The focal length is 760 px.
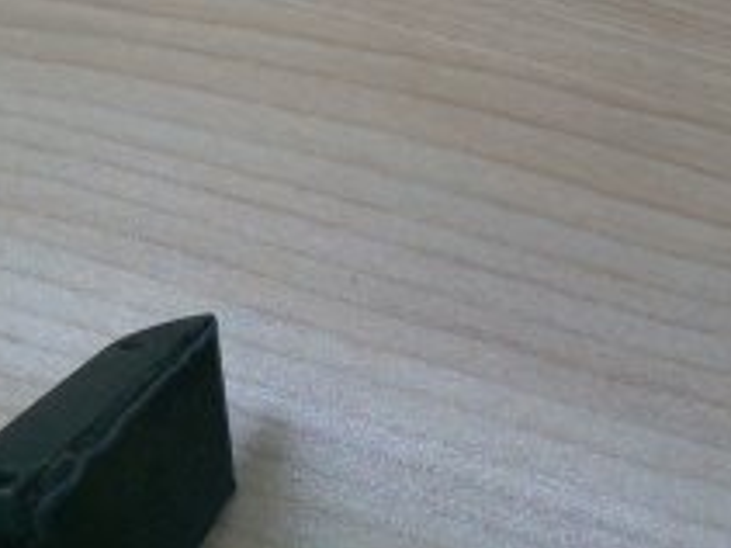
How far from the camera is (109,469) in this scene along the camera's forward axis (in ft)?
0.22

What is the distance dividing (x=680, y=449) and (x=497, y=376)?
0.089ft

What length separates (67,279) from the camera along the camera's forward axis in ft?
0.41

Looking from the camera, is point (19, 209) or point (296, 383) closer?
point (296, 383)

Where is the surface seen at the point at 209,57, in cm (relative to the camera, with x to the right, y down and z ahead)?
(-2.7, -3.8, 14.2)

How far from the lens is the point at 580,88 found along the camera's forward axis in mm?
127

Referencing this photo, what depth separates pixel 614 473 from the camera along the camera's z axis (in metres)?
0.10

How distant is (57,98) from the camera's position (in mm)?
142

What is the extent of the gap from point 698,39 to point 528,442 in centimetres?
8.0

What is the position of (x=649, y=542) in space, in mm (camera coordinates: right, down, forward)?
(36, 35, 91)

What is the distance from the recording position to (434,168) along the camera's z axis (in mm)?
123

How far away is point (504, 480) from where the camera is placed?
9.8 cm

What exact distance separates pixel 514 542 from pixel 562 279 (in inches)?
1.54

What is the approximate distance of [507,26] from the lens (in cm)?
13.6

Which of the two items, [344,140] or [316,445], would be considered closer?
[316,445]

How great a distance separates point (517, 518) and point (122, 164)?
8.6 cm

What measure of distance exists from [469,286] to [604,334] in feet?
0.07

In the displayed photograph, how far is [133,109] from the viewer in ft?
0.45

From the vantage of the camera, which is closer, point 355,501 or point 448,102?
point 355,501

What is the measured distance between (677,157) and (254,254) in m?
0.07

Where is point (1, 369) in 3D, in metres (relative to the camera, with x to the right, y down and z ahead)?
(-0.051, 0.014, 0.118)
